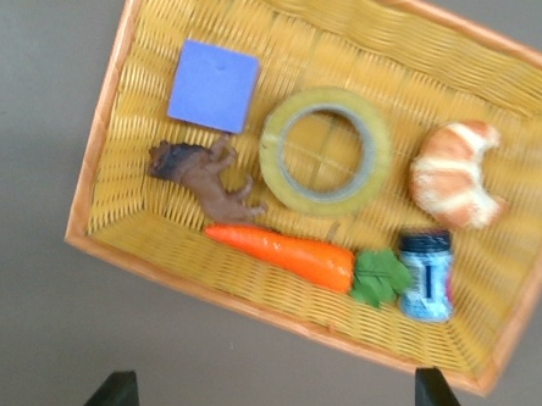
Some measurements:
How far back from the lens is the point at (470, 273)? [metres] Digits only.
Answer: 0.441
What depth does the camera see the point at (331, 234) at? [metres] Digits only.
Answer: 0.448
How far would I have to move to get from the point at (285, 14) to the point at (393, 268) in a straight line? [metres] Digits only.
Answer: 0.244
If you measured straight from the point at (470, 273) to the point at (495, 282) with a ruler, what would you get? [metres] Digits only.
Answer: 0.026
